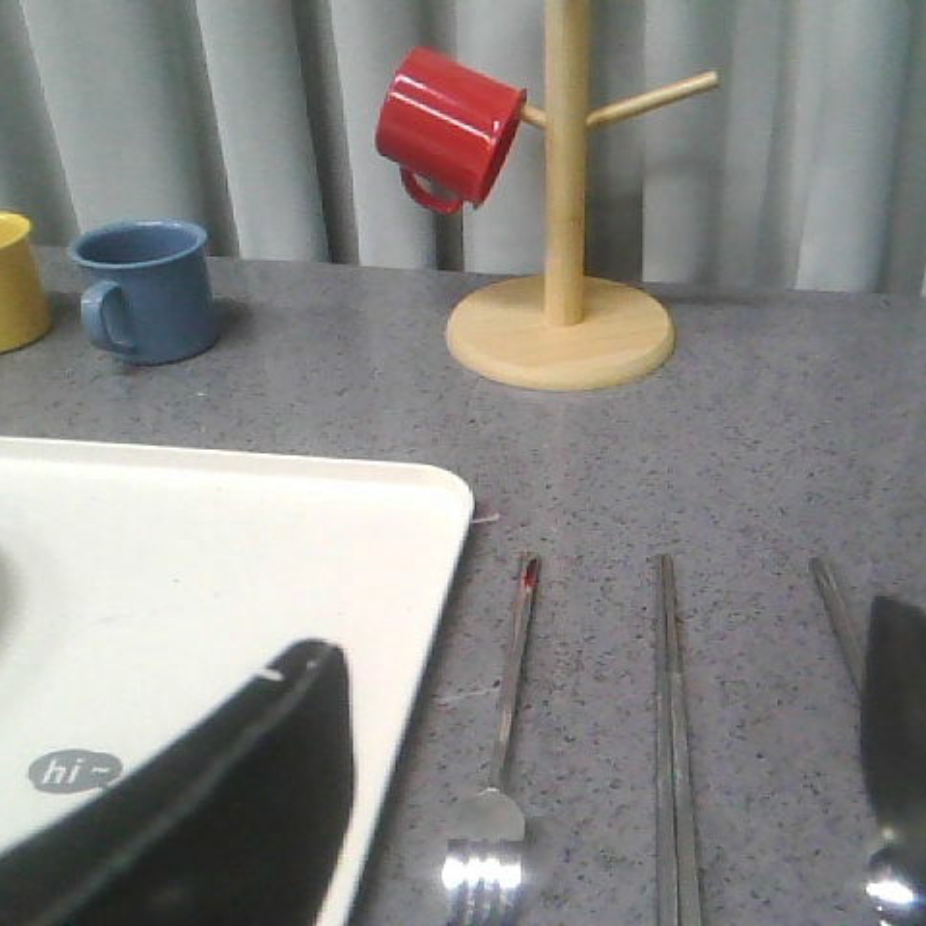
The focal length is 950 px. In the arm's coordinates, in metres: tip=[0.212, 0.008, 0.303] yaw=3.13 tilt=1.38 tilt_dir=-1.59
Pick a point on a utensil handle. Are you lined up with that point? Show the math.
Utensil handle: at (529, 564)
Where the gripper would land if it went straight down: below the image
Error right in the image ≈ -0.038 m
Error up in the image ≈ 0.254 m
Image right, in the arm's axes = (cos(yaw), sin(yaw)) = (cos(3.13), sin(3.13)) = (-1.000, 0.012)
Image up, in the arm's axes = (-sin(yaw), cos(yaw)) = (-0.012, -1.000)
Move = error right × image right + error up × image up = -0.038 × (-1.000, 0.012) + 0.254 × (-0.012, -1.000) = (0.035, -0.254) m
Goal = tip + move = (0.212, 0.008) + (0.035, -0.254) = (0.247, -0.246) m
Distance to move = √(0.035² + (-0.254)²) = 0.256 m
Lined up (within 0.02 m)? 0.256 ≥ 0.02, so no
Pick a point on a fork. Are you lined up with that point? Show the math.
Fork: at (481, 869)
Where the gripper would land if it went straight down: below the image
Error right in the image ≈ -0.045 m
Error up in the image ≈ 0.106 m
Image right, in the arm's axes = (cos(yaw), sin(yaw)) = (cos(3.13), sin(3.13)) = (-1.000, 0.012)
Image up, in the arm's axes = (-sin(yaw), cos(yaw)) = (-0.012, -1.000)
Move = error right × image right + error up × image up = -0.045 × (-1.000, 0.012) + 0.106 × (-0.012, -1.000) = (0.044, -0.107) m
Goal = tip + move = (0.212, 0.008) + (0.044, -0.107) = (0.256, -0.099) m
Distance to move = √(0.044² + (-0.107)²) = 0.116 m
Lined up (within 0.02 m)? 0.116 ≥ 0.02, so no
